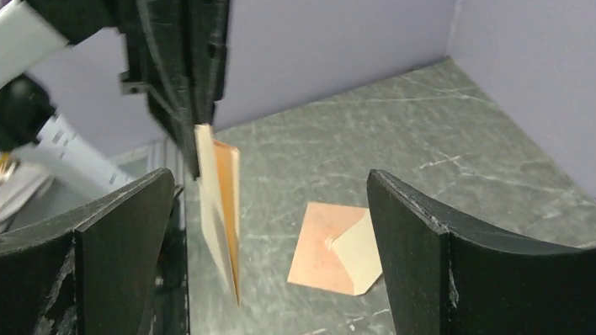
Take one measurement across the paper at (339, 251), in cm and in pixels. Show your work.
Actual span ≈ 15.7 cm
Edge pixels: (331, 290), (349, 206)
Apparent span = √((349 - 331)² + (290 - 206)²) = 86 px
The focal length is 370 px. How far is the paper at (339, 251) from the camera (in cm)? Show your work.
Distance from the camera = focal length · actual span / apparent span = 370 · 15.7 / 86 = 67.5 cm
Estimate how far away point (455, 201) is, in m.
0.657
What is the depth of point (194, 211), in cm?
76.4
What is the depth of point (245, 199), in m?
0.756
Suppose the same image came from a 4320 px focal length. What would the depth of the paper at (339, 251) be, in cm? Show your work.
Distance from the camera = focal length · actual span / apparent span = 4320 · 15.7 / 86 = 788.7 cm
